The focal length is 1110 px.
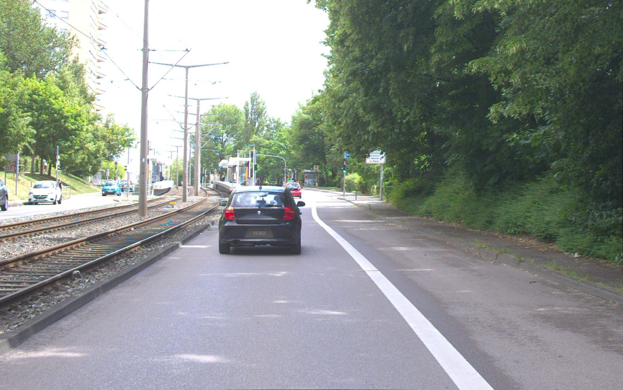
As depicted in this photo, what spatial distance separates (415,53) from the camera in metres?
30.6

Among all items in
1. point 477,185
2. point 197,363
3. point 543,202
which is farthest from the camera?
point 477,185

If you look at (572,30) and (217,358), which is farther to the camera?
(572,30)

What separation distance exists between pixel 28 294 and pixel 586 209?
39.2ft

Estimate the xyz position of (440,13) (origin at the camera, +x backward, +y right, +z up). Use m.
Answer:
(-30.71, 3.63, 4.87)

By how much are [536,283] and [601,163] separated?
16.6 feet

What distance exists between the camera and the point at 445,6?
3060cm

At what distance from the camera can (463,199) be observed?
129 ft

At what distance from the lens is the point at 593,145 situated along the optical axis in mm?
23051

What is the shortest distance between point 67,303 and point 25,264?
23.9 ft

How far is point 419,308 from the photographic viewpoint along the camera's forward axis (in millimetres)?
13372

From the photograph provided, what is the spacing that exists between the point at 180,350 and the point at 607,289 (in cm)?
702

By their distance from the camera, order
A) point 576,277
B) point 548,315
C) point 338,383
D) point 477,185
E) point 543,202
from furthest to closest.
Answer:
point 477,185 → point 543,202 → point 576,277 → point 548,315 → point 338,383

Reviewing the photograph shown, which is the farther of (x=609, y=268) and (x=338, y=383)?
(x=609, y=268)

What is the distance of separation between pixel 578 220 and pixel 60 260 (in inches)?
410

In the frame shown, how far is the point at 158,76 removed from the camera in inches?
1887

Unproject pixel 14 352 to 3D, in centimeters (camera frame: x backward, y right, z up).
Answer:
(-967, -256, -139)

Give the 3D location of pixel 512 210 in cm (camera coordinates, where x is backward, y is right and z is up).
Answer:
(-2921, 533, -50)

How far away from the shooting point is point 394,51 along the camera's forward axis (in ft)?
109

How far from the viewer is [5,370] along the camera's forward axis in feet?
28.9

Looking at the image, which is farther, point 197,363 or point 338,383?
point 197,363

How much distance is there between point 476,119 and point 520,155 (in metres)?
4.88

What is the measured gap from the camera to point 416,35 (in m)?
30.3
